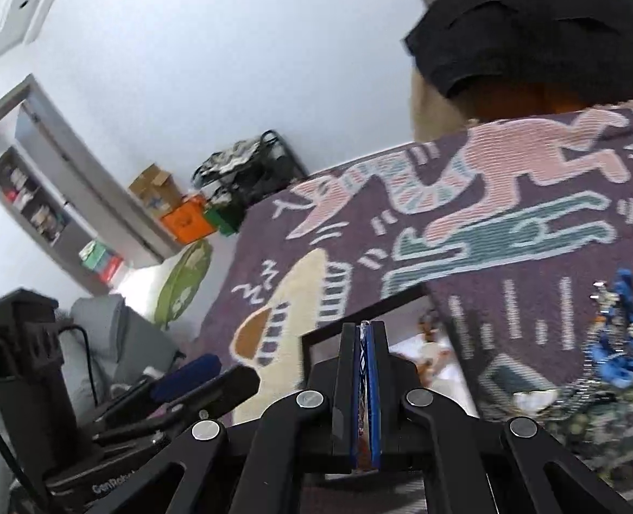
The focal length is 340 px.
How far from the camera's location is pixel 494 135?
0.331 m

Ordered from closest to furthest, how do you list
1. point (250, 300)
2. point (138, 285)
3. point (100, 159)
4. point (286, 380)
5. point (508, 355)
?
point (508, 355) < point (286, 380) < point (250, 300) < point (100, 159) < point (138, 285)

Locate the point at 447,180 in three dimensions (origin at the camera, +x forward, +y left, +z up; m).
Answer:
(0.363, -0.151, 0.090)

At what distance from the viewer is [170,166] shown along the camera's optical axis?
2.265 m

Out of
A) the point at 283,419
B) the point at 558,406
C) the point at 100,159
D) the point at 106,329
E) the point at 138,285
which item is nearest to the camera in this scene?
the point at 283,419

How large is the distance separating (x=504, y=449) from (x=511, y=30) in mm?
598

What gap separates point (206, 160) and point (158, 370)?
139.7cm

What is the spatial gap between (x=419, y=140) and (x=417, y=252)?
1.147 ft

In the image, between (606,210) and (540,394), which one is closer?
(540,394)

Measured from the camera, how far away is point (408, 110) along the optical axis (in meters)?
1.571

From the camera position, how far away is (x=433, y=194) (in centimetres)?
36.3

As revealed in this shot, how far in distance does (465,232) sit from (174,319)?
212.8 cm

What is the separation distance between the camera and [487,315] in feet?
0.777

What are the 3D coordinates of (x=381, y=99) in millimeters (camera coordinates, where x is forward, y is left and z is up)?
(1559, -319, 809)

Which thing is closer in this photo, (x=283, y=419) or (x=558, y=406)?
(x=283, y=419)

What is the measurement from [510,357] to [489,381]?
24mm

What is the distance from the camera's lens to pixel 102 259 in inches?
125.39

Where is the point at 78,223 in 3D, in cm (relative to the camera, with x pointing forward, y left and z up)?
(308.1, 271.7, 34.3)

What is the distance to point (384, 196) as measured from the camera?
16.07 inches

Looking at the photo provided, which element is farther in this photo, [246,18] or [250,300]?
[246,18]

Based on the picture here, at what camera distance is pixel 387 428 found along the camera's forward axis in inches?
2.80

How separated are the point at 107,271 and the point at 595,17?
13.374 feet

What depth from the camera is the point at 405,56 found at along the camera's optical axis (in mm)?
1340
